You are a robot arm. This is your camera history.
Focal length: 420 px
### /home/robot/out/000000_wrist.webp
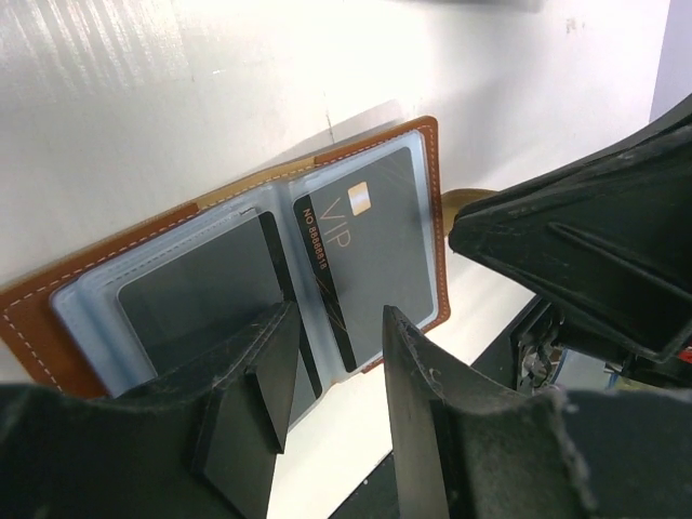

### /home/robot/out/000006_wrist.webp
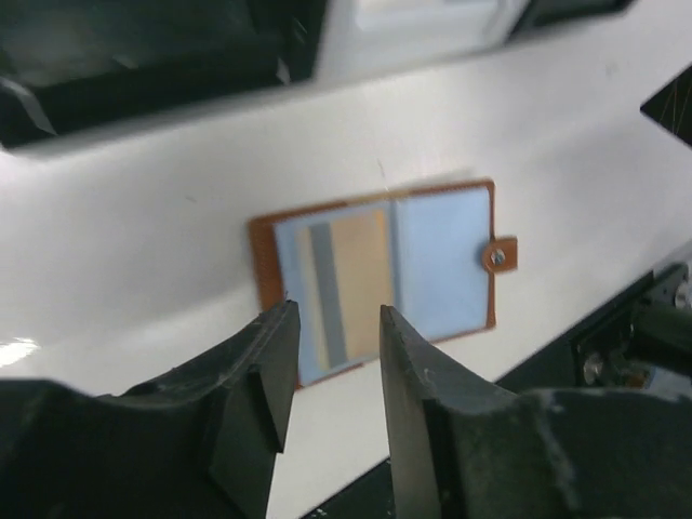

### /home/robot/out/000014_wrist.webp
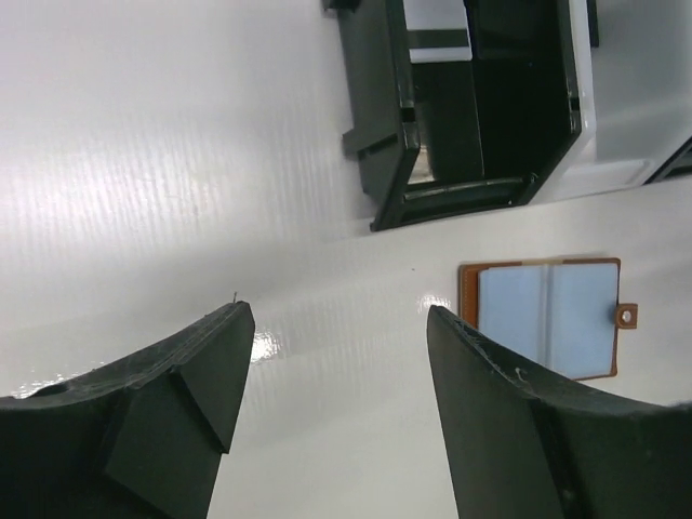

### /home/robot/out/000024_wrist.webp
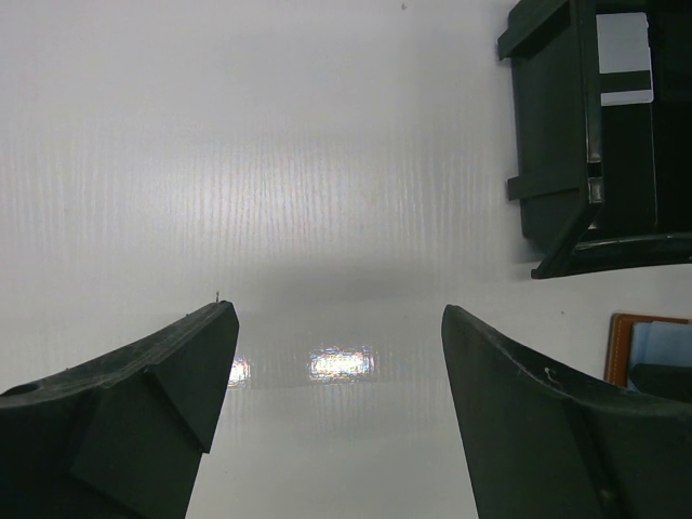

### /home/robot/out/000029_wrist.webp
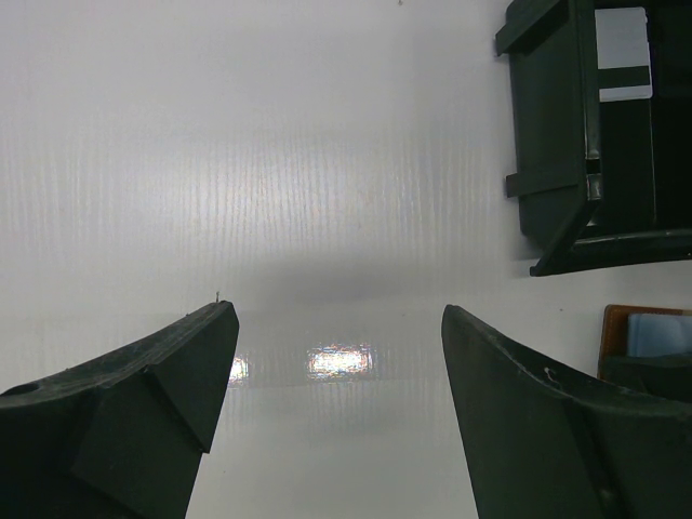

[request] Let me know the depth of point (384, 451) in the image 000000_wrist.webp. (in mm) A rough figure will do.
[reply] 249
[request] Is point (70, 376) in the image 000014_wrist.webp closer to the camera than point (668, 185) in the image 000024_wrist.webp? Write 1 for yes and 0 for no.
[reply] 1
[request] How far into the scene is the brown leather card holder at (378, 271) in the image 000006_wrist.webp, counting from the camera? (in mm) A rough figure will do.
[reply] 251
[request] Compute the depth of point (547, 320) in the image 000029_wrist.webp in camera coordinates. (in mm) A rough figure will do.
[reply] 284
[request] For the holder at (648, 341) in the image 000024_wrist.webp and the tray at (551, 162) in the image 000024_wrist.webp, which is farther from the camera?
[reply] holder
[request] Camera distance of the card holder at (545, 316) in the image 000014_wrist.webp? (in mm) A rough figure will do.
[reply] 340
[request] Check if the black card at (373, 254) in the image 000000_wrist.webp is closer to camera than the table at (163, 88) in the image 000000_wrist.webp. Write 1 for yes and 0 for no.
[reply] 0
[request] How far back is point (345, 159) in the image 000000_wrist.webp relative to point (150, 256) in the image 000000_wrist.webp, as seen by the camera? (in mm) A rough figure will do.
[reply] 36
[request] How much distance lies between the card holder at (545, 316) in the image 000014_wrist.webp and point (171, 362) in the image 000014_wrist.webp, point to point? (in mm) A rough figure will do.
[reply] 319
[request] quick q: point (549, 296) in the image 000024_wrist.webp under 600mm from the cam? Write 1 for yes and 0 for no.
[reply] 1
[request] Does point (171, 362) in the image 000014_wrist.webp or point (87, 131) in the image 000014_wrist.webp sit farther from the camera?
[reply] point (87, 131) in the image 000014_wrist.webp
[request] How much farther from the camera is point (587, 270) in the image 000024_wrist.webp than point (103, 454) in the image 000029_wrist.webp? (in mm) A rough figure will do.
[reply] 177
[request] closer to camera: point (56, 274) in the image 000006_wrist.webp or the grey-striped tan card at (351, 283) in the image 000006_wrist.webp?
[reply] point (56, 274) in the image 000006_wrist.webp
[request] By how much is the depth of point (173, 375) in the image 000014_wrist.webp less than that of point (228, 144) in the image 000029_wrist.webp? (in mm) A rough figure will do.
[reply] 162
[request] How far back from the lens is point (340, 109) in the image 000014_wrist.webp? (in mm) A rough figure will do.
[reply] 269
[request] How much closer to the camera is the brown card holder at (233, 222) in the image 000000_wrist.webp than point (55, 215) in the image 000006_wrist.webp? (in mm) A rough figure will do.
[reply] 42
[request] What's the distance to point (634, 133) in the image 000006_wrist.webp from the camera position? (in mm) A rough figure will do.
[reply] 363
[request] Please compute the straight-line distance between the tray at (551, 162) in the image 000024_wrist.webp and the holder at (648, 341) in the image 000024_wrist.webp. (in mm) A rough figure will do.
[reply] 156
